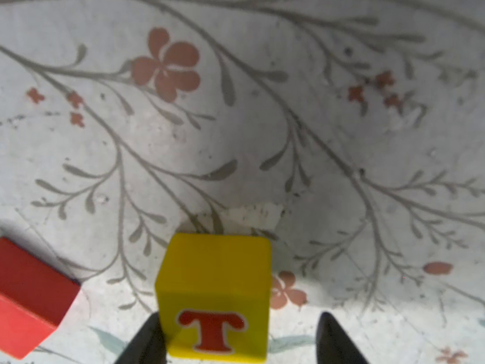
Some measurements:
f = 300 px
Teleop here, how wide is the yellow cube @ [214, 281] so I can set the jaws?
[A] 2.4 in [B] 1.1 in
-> B
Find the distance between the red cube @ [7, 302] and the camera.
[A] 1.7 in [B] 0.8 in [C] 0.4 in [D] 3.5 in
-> D
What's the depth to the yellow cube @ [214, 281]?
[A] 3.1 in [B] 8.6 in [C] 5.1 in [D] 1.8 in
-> A
